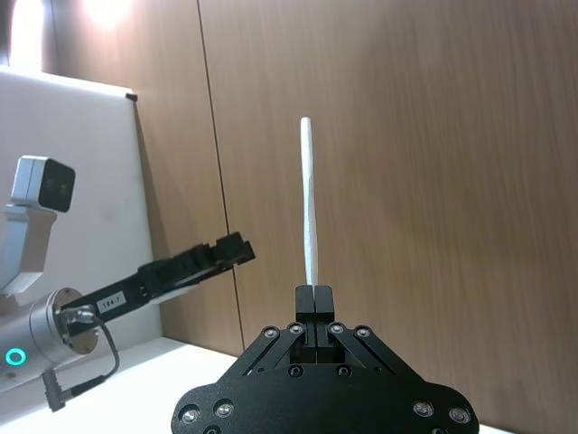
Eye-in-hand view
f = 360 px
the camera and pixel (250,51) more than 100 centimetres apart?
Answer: Nope
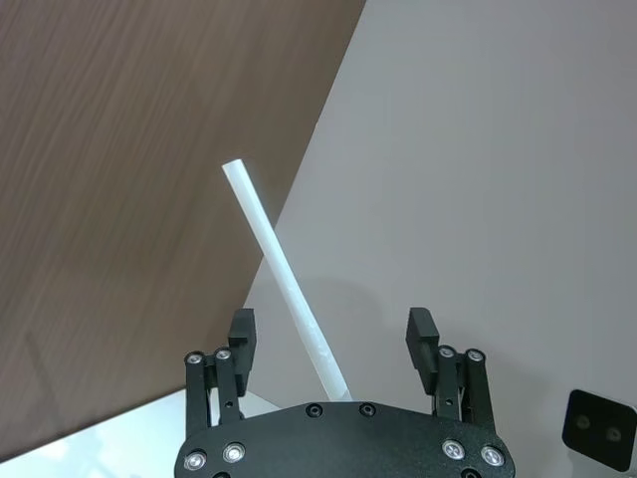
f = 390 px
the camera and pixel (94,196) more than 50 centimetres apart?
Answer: Nope
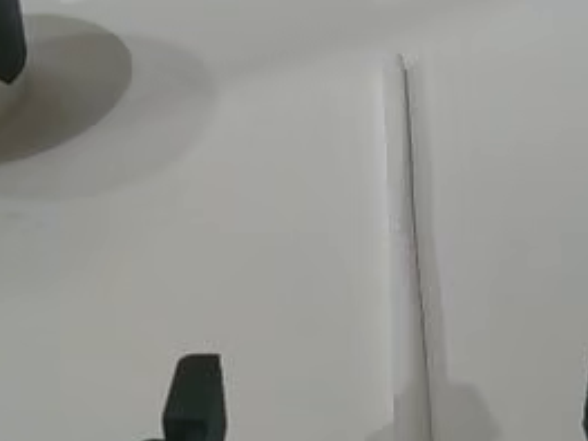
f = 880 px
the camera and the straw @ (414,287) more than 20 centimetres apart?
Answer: Yep
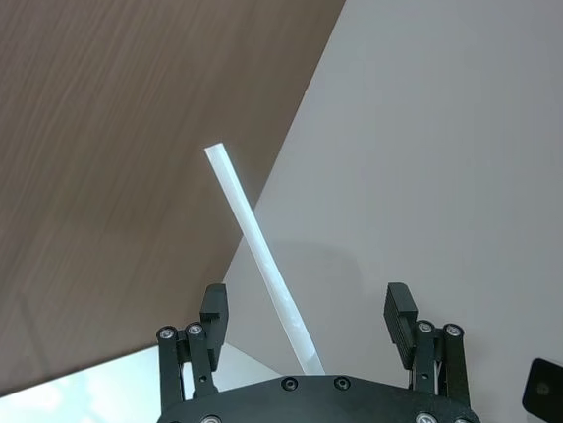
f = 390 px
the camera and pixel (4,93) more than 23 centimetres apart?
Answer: Yep
